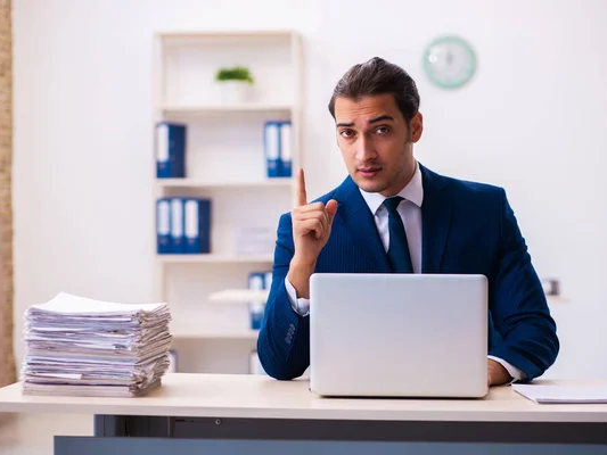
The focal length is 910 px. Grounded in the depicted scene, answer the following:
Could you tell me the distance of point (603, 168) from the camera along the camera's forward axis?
526 cm

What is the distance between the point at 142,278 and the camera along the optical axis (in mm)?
5487

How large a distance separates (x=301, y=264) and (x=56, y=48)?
4028mm

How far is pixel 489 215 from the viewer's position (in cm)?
237

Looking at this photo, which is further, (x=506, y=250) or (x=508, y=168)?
(x=508, y=168)

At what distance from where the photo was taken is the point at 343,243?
2323mm

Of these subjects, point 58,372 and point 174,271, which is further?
point 174,271

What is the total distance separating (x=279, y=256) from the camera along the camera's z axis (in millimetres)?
2321

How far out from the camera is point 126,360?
186cm

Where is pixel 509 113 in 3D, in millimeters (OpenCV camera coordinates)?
(1199, -666, 5296)

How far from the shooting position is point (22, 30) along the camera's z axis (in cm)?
556

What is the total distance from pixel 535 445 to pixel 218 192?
12.8ft

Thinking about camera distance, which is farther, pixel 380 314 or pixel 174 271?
pixel 174 271

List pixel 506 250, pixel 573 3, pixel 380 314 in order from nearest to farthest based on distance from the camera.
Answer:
1. pixel 380 314
2. pixel 506 250
3. pixel 573 3

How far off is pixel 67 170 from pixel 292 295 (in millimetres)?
3809

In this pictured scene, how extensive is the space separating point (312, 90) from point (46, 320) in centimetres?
366

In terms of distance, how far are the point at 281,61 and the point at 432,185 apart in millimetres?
3188

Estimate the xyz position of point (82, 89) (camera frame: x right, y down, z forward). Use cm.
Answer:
(-133, -83, 551)

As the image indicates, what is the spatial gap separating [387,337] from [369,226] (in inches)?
24.7

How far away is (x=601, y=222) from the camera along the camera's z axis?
5.26m

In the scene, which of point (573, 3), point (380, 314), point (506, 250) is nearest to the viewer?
point (380, 314)

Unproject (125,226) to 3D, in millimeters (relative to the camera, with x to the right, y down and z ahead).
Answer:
(-1067, -3, 5504)

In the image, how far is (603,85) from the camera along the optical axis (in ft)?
17.2
